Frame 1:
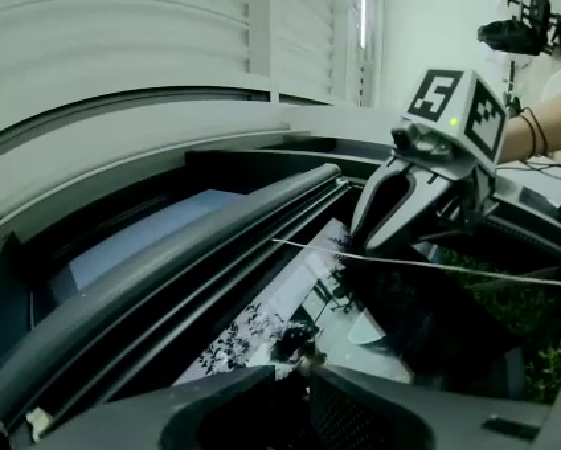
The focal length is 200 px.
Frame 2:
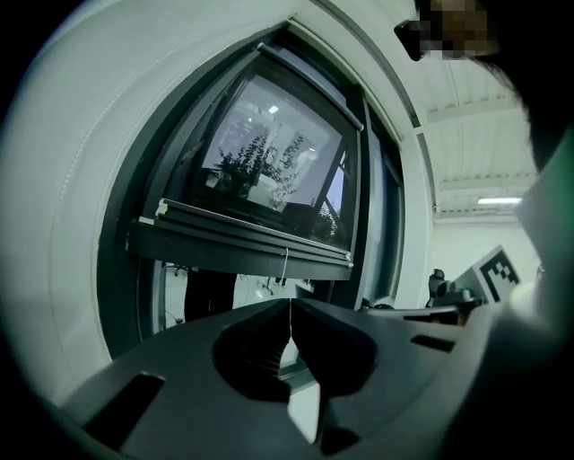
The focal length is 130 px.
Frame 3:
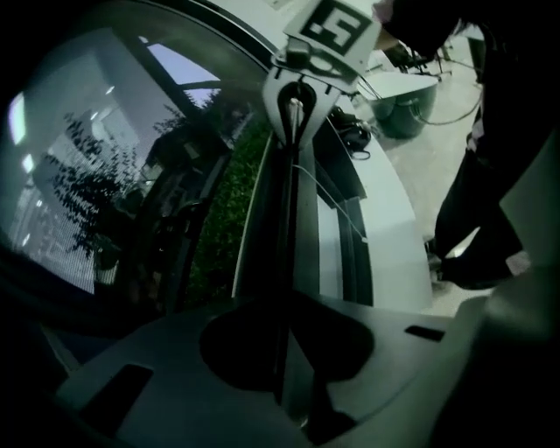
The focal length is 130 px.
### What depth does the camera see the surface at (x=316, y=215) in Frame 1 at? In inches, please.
13.9 inches.

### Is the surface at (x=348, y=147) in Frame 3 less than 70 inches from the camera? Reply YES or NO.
YES.

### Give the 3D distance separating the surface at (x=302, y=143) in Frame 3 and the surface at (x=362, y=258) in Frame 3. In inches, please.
26.7 inches.

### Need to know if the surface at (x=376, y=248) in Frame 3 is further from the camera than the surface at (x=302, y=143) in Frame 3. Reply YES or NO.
YES.

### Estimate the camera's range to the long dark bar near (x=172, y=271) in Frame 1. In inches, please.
7.3 inches.

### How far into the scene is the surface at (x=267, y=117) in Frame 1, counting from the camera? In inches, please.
50.5 inches.

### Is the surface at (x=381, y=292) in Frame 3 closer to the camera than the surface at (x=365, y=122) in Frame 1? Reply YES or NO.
YES.

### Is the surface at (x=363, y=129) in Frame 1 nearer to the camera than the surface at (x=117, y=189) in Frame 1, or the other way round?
The surface at (x=117, y=189) in Frame 1.

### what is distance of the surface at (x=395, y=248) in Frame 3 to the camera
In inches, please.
22.2 inches.

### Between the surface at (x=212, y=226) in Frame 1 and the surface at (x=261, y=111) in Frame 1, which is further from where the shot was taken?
The surface at (x=261, y=111) in Frame 1.

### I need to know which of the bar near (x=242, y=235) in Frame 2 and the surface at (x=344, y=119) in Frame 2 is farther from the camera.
The surface at (x=344, y=119) in Frame 2.

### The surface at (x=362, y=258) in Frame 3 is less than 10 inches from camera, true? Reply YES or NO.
NO.

